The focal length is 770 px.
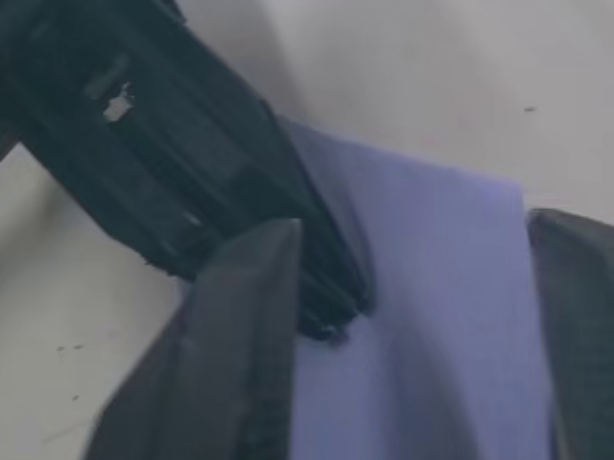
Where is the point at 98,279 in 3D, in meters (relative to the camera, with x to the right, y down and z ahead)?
(-0.045, 0.010, 0.171)

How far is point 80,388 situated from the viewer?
0.160 m

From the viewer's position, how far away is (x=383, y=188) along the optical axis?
0.147m

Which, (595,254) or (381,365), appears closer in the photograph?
(595,254)

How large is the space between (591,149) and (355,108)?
50mm

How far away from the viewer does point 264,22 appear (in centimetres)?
18.2

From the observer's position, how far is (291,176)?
0.128 metres

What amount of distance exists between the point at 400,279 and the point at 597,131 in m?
0.043

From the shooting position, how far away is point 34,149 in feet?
0.450

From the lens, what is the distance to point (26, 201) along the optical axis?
0.627 ft

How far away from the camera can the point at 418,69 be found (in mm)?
156

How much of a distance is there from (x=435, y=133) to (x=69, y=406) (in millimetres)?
91

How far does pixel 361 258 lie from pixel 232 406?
7.8 cm

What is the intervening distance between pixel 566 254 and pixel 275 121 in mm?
62

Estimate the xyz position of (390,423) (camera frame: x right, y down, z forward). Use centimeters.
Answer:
(1.4, 3.1, 12.6)

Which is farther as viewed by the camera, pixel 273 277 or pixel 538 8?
pixel 538 8

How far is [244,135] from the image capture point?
0.128m

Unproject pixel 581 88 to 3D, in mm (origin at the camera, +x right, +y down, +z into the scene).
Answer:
(50, -26, 136)

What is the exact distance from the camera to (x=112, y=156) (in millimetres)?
132
